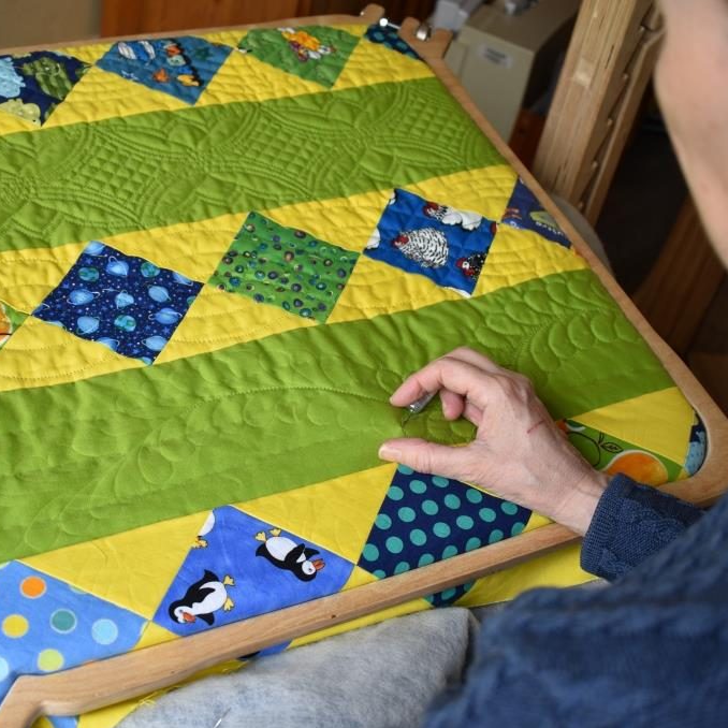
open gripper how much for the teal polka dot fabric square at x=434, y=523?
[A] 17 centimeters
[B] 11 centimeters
[B]

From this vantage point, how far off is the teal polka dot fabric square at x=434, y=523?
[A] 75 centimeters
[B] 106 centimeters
[B]

